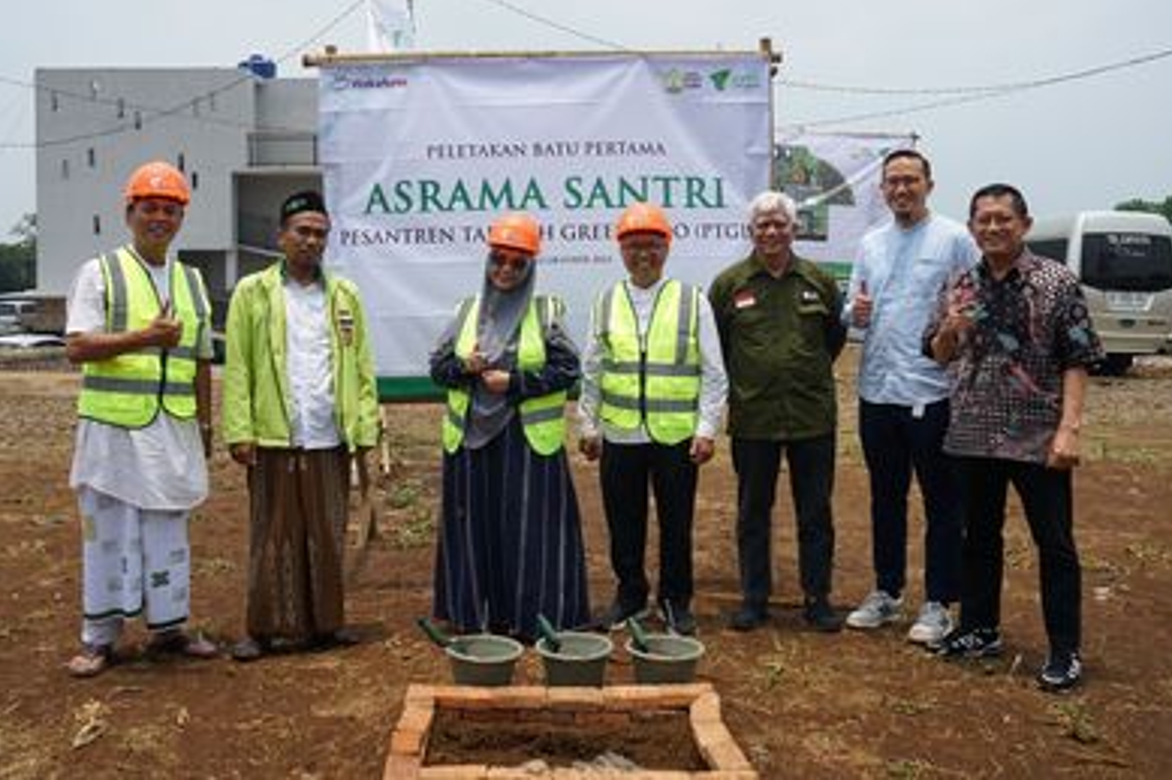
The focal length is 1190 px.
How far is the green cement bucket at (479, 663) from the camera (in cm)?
361.1
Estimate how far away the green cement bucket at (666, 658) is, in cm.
366.0
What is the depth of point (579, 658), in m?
3.593
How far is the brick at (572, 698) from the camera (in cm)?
338.3
